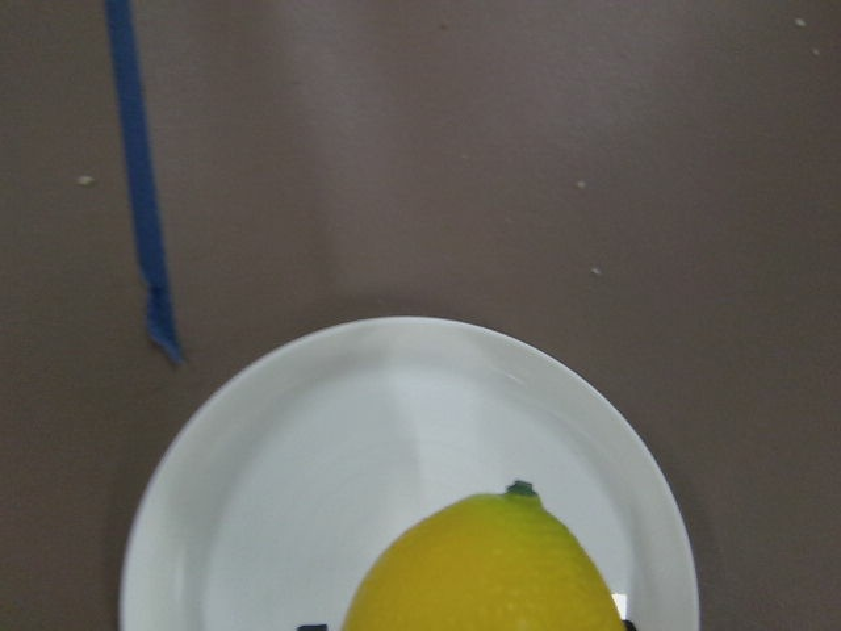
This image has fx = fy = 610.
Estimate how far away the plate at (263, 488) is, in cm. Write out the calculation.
Physical size ~ 18.4 cm
Opposite edges: (154, 473), (661, 473)
Apparent size = 661 - 154 = 507 px
Distance = focal length * physical size / apparent size = 610 * 18.4 / 507 = 22.1 cm
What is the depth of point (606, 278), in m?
0.248
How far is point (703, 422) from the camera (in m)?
0.243
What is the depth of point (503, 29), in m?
0.257
